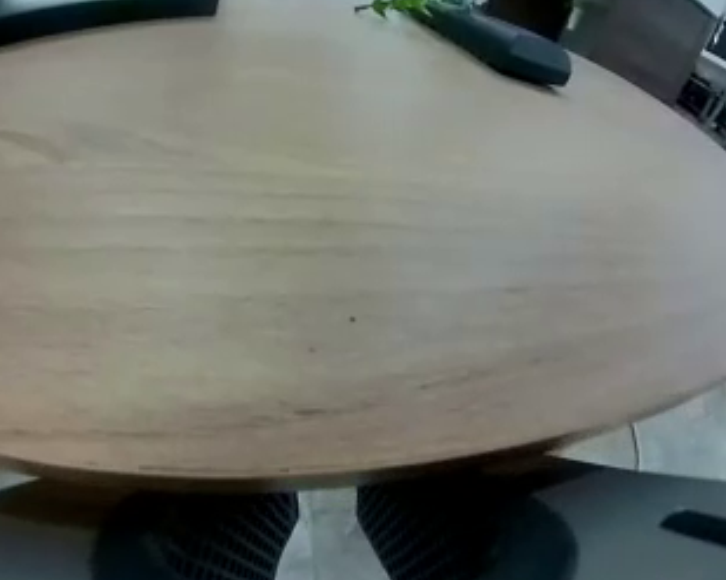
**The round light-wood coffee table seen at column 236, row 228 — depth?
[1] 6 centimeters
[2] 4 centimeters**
[1] 6 centimeters

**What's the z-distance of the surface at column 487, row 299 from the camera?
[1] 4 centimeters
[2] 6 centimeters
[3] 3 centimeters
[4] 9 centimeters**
[2] 6 centimeters

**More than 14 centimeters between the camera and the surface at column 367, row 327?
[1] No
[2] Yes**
[1] No

